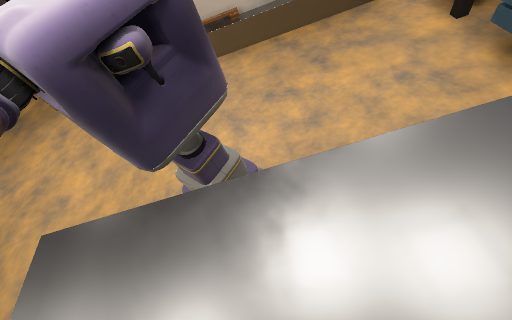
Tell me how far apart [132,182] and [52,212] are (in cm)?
80.7

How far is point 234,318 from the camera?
21.57 inches

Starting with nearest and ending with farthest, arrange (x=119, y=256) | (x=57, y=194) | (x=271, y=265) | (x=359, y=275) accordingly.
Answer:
(x=359, y=275) < (x=271, y=265) < (x=119, y=256) < (x=57, y=194)

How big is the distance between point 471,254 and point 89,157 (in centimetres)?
290.7

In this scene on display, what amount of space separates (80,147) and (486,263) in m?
3.178

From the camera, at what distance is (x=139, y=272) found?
2.207 ft

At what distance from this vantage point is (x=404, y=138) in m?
0.680

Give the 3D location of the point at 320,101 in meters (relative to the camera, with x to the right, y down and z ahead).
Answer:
(0.547, -0.496, 1.995)

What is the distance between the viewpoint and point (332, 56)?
7.446 ft

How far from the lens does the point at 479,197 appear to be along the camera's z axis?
54.9 cm

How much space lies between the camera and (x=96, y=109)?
50.6 cm

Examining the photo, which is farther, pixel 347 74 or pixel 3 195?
pixel 3 195

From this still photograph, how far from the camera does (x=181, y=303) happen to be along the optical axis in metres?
0.597

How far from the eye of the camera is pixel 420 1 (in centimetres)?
236.9

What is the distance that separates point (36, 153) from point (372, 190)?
3547 mm

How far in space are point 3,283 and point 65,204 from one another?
68.1 centimetres

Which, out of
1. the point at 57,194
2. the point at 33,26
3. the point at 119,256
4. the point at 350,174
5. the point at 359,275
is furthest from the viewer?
the point at 57,194

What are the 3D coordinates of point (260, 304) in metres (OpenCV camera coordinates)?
(0.010, 0.337, 0.549)

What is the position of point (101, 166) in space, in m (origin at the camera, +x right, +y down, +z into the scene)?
(-1.505, 0.063, 2.293)

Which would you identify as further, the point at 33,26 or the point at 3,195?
the point at 3,195

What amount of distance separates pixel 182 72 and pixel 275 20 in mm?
2353

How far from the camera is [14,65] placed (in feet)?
1.417

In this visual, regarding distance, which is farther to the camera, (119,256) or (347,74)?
(347,74)
